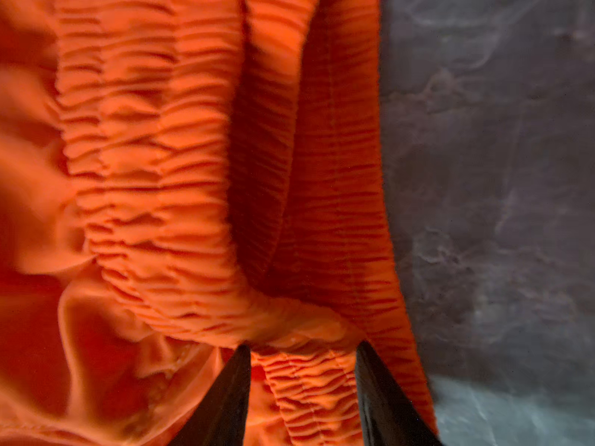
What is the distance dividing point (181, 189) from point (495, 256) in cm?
9.0

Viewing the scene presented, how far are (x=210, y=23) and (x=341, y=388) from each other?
0.110 metres

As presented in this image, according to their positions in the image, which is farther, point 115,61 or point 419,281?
point 419,281

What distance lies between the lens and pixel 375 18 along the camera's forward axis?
6.5cm

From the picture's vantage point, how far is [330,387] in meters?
0.089

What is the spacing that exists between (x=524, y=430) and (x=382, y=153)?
10.2 cm

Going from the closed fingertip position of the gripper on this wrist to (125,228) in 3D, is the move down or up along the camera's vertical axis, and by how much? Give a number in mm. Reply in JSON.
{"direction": "up", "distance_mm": 47}

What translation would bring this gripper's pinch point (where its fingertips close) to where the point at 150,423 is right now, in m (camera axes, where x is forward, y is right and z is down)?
(0.005, -0.058, 0.025)

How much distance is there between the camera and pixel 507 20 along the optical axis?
58 mm

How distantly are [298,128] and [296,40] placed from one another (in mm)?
20

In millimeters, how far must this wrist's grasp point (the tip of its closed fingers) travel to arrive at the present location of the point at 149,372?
56

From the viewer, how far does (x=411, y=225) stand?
80 mm

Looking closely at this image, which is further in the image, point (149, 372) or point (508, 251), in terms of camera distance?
point (149, 372)

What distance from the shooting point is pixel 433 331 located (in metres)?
0.088

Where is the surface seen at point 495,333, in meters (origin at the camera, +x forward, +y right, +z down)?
(0.080, 0.064, 0.033)

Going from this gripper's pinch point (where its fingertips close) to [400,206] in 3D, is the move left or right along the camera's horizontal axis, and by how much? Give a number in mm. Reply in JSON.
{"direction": "right", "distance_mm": 33}

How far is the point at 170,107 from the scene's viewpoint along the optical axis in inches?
2.39

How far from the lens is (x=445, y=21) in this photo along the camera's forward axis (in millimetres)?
62

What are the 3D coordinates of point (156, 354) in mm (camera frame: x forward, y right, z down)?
(96, -53, 46)

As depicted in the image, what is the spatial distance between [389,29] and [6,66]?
0.115 m

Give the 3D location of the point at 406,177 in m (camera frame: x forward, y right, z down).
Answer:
(0.077, 0.034, -0.013)

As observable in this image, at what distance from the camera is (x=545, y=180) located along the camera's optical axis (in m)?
0.064

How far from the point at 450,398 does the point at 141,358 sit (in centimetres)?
11.6

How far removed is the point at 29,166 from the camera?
0.080 m
